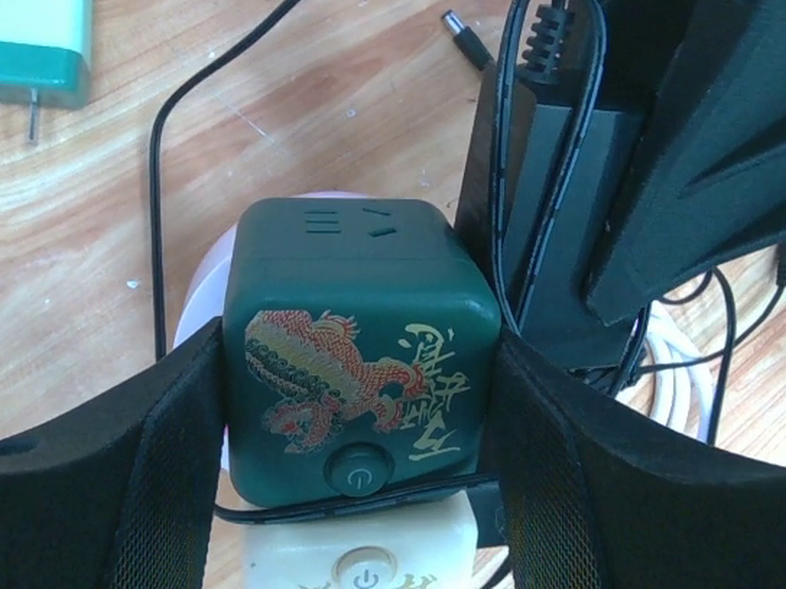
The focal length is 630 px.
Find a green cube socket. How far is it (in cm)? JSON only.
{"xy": [361, 311], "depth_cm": 12.6}
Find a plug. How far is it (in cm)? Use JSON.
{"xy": [12, 26], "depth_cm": 18.9}
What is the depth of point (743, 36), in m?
0.109
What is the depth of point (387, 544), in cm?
14.3
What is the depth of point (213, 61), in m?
0.231
